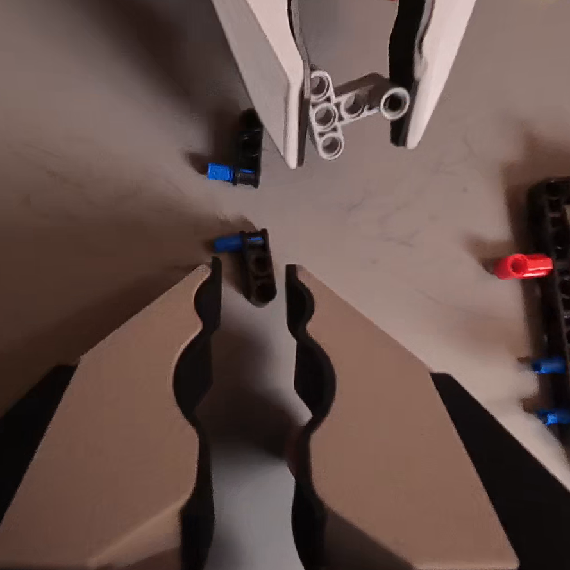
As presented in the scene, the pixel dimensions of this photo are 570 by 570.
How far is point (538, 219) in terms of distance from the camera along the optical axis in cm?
17.7

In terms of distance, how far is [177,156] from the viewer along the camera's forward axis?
0.162 m

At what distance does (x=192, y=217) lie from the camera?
0.159 metres

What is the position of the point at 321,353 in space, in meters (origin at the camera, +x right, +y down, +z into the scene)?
(0.006, 0.014, 0.098)

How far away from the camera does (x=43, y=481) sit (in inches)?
2.74

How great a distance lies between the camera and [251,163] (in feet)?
0.527

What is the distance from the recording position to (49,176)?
153mm

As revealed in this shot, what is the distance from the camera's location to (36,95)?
0.156 metres

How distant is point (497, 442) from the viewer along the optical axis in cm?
8.1

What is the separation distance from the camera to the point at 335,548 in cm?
6.9

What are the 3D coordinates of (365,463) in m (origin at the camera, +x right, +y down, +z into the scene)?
(0.011, 0.027, 0.075)
